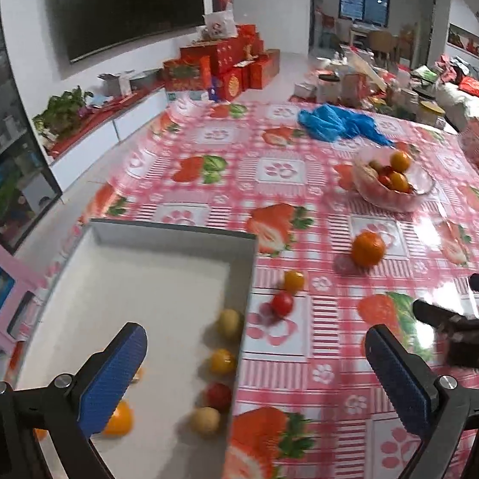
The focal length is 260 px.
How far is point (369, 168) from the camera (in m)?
0.33
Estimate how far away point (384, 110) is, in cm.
87.7
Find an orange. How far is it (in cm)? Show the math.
Location: (368, 249)
Edge pixels: (358, 233), (377, 265)
Apparent size = √((377 − 358)² + (265 − 233)²) = 37 px
Actual size ≈ 3.9 cm
Depth = focal length × actual size ÷ apparent size = 260 × 3.9 ÷ 37 = 27.4 cm
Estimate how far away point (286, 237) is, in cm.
30.6
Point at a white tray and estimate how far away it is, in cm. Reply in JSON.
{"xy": [150, 291], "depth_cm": 25.8}
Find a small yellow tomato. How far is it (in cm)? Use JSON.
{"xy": [294, 280], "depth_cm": 24.9}
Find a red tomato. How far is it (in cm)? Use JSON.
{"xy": [281, 303], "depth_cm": 23.2}
